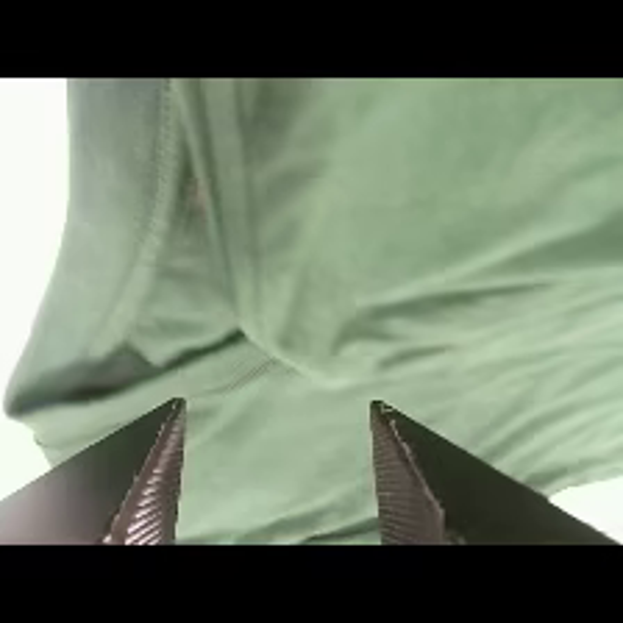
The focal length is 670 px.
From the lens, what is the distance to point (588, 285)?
0.905 ft

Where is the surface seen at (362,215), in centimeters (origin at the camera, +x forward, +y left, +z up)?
(20.4, -2.2, 3.3)

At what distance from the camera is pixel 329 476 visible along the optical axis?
339 mm

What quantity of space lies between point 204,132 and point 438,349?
0.151 metres

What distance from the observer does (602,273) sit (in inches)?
10.70

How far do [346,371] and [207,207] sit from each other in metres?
0.108

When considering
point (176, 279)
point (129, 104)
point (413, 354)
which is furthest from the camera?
point (413, 354)

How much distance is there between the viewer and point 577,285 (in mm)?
273

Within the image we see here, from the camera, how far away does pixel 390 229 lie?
0.213m

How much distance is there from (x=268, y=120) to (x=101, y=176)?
0.044 meters

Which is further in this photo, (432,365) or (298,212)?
(432,365)

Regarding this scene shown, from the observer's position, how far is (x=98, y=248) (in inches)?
7.15

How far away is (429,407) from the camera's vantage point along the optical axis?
12.36 inches

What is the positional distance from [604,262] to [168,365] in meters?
0.176

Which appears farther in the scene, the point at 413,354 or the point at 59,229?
the point at 413,354

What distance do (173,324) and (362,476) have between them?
0.174 m

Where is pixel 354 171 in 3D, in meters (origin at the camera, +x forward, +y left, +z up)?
(0.189, -0.018, 0.043)

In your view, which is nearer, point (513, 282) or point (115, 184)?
point (115, 184)

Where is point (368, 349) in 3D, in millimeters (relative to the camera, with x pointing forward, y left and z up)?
(261, -31, -10)

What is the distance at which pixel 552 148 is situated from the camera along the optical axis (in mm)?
206

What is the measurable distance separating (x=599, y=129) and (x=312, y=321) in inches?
4.33

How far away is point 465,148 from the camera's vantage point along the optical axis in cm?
19.6

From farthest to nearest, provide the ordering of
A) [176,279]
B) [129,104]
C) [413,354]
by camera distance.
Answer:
[413,354], [176,279], [129,104]
